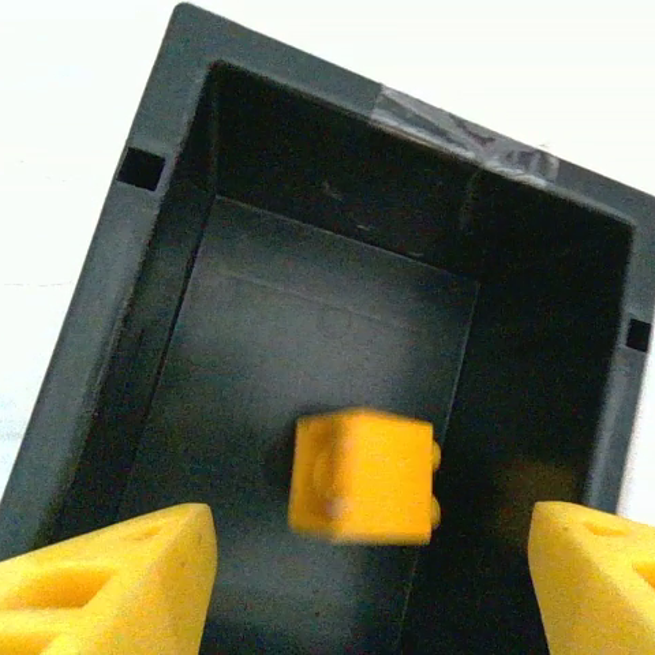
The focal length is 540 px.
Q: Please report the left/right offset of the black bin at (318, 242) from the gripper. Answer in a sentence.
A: The side offset from the fingertips to the black bin at (318, 242) works out to 17 millimeters left.
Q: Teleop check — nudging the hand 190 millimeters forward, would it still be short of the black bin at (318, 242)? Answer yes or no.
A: No
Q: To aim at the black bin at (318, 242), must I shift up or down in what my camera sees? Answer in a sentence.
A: In this camera frame, the fingers aim at the black bin at (318, 242) once they move up.
